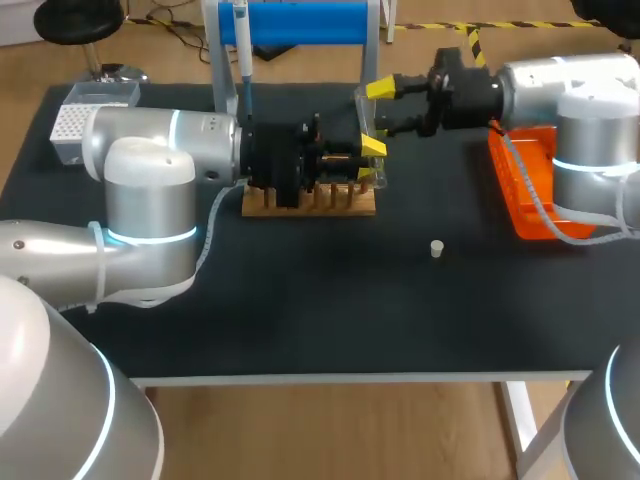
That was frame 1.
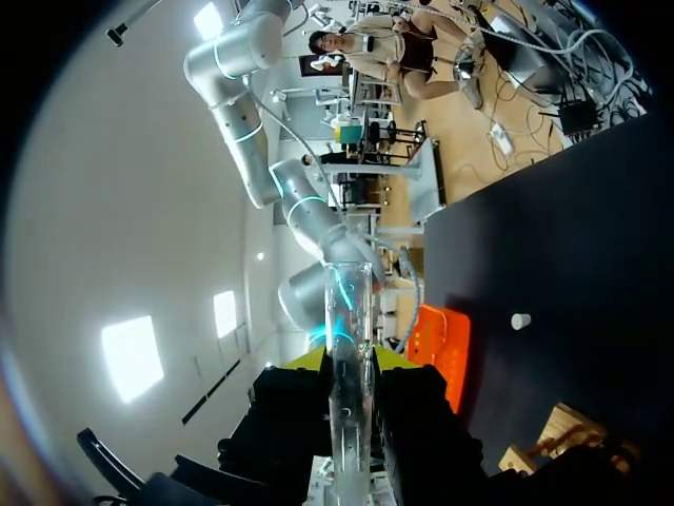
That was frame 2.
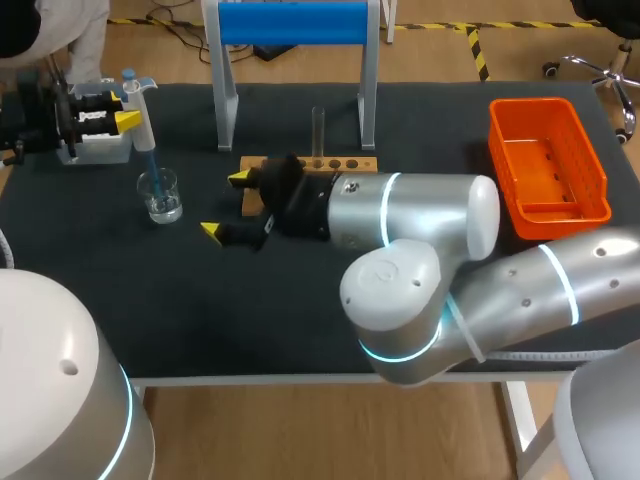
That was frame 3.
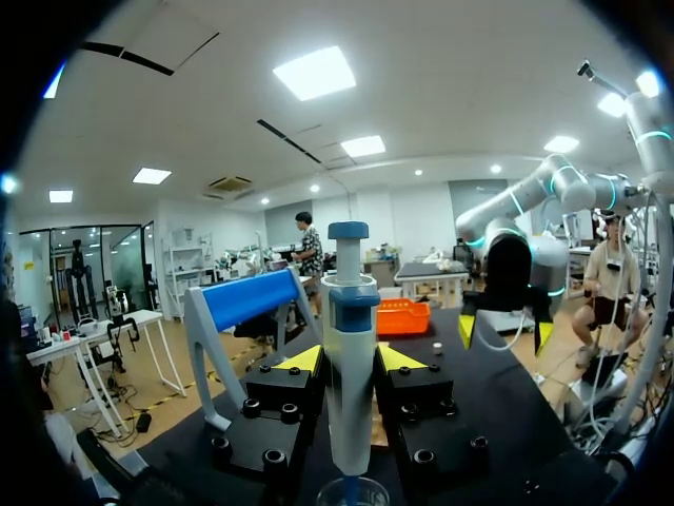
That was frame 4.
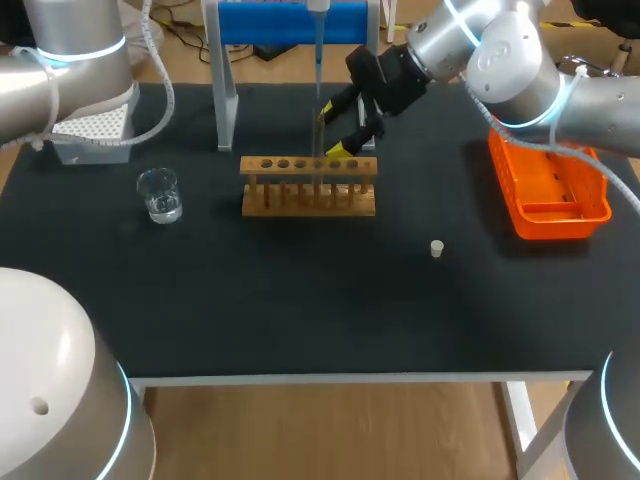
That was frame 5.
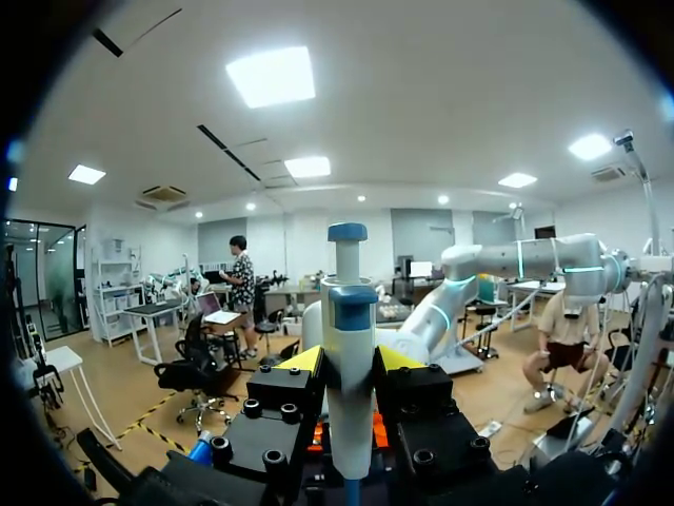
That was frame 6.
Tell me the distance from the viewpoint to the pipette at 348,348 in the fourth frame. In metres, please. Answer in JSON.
{"estimate_m": 0.09}

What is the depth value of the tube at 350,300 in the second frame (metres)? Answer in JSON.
{"estimate_m": 0.10}

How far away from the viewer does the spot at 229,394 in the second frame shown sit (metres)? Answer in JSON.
{"estimate_m": 2.50}

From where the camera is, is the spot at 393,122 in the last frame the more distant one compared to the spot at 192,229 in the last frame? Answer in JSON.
{"estimate": false}

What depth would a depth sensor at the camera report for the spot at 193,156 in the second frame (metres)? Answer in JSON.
{"estimate_m": 1.90}

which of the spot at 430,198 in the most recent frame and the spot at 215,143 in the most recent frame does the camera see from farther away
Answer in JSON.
{"estimate": "spot at 430,198 in the most recent frame"}

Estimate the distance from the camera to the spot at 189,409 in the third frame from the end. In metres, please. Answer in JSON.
{"estimate_m": 1.11}

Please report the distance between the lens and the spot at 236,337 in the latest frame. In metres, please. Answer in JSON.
{"estimate_m": 2.26}

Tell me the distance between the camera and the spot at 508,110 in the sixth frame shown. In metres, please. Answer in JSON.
{"estimate_m": 1.35}

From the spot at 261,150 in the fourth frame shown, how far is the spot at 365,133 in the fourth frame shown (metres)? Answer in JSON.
{"estimate_m": 1.52}

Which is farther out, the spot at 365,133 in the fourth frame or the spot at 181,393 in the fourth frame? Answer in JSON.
{"estimate": "spot at 365,133 in the fourth frame"}

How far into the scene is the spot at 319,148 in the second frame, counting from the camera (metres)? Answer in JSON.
{"estimate_m": 4.82}

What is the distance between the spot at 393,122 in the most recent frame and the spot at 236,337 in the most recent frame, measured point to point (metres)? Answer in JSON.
{"estimate_m": 2.93}

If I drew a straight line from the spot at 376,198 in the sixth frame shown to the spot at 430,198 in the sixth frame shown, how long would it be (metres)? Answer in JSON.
{"estimate_m": 1.21}

